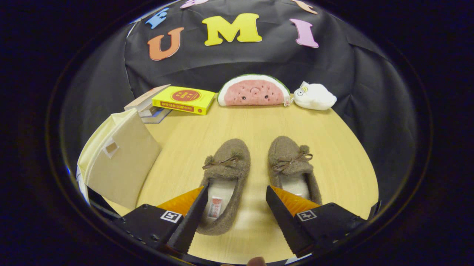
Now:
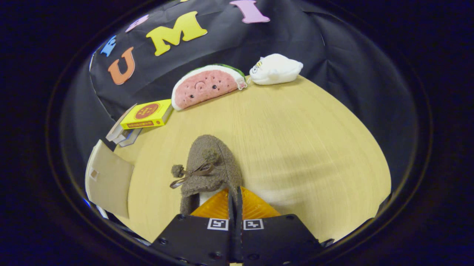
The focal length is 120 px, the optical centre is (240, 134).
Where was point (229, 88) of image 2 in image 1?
[277, 101]
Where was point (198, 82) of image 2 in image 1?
[254, 88]
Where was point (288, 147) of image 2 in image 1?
[324, 158]
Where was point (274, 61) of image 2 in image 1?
[318, 90]
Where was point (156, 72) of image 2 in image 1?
[198, 61]
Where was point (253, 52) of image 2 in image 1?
[294, 72]
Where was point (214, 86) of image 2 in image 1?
[266, 96]
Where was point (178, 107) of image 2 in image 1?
[224, 103]
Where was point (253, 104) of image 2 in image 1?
[298, 121]
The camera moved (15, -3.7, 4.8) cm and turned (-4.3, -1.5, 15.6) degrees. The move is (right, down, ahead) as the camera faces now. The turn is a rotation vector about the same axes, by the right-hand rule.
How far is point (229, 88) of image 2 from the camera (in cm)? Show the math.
Same point in image 1: (277, 101)
Lens distortion: too large to triangulate
Estimated depth ≈ 39.3 cm
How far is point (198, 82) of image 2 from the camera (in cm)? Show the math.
Same point in image 1: (254, 88)
Lens distortion: too large to triangulate
Estimated depth ≈ 36.2 cm
